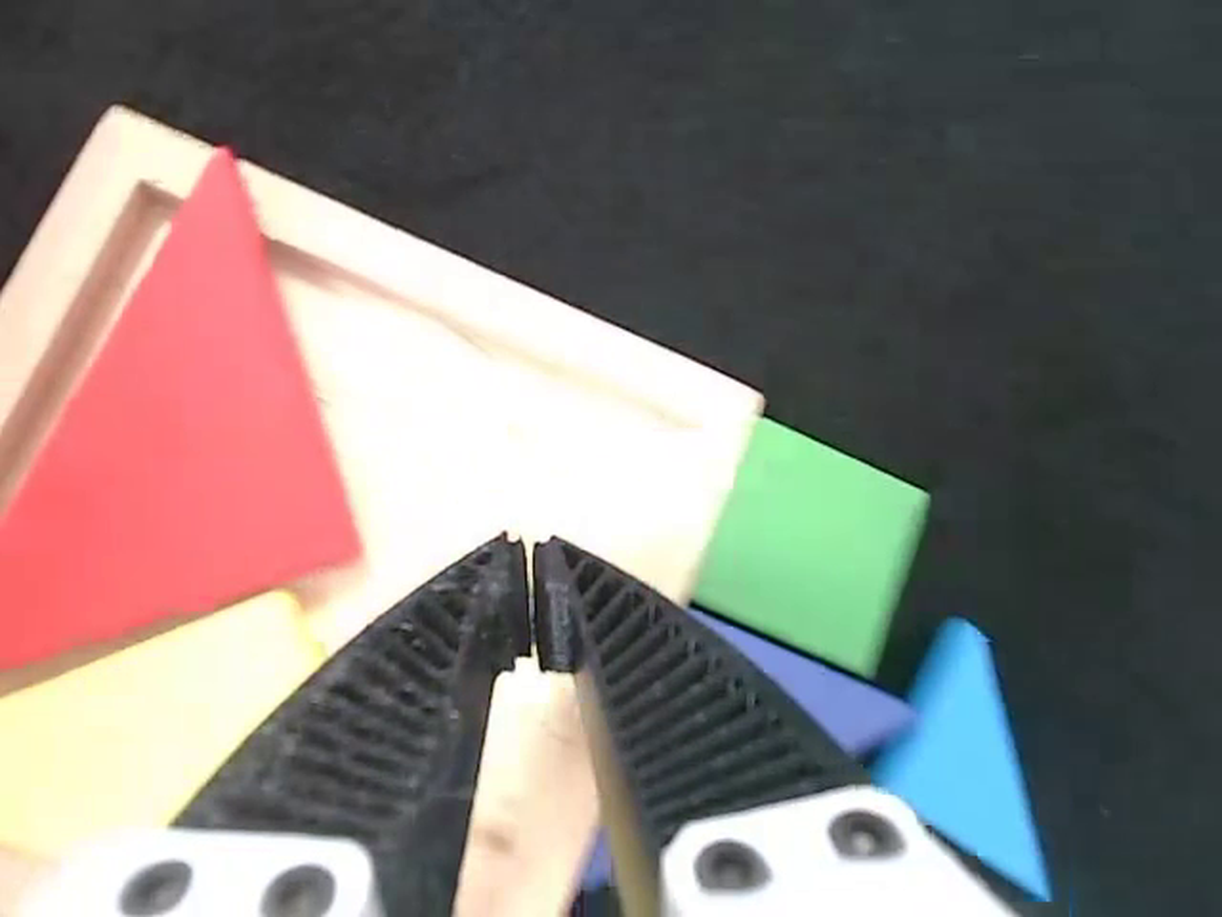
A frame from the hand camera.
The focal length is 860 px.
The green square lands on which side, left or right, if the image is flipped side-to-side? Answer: Left.
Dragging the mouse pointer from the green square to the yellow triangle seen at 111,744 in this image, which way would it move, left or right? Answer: Left.
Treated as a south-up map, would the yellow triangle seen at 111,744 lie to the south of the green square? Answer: No.
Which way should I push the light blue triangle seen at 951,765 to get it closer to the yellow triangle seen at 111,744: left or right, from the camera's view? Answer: Left.
